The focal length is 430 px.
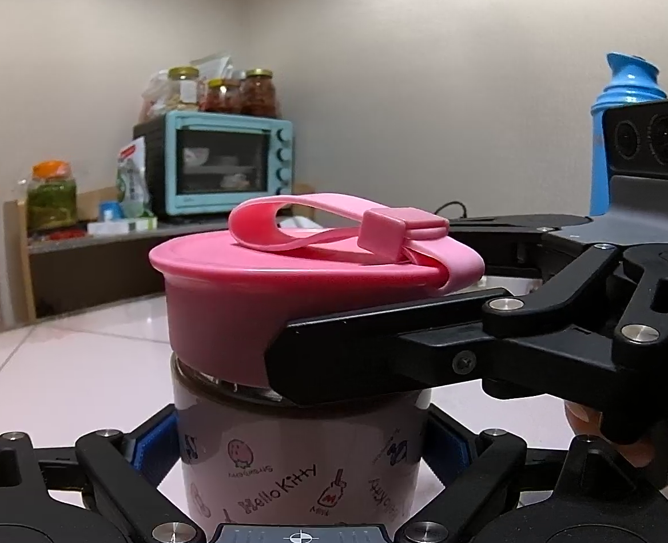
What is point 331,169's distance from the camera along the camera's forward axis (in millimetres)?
1247

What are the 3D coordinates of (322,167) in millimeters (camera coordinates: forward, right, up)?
(1267, -31, 312)

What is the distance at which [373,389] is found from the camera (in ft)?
0.29

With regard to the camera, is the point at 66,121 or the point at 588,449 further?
the point at 66,121

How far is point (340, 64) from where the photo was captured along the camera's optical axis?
116.9 cm

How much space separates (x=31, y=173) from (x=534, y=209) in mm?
1302

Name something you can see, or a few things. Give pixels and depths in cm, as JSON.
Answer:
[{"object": "pink Hello Kitty bottle", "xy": [298, 477], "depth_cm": 9.1}, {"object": "white tiled tabletop", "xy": [11, 362], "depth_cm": 31.2}]

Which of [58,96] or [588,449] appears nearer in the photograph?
[588,449]

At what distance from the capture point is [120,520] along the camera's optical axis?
0.06 meters

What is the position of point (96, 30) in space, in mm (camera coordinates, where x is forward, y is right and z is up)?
(1018, -705, 764)

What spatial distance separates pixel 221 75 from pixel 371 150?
527 mm

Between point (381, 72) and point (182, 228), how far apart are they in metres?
0.68

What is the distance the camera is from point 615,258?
11.1 cm

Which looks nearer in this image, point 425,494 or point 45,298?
point 425,494

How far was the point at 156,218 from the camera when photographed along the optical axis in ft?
3.57

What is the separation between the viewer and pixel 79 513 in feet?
0.18

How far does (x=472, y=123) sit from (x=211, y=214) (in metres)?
0.74

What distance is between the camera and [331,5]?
45.17 inches
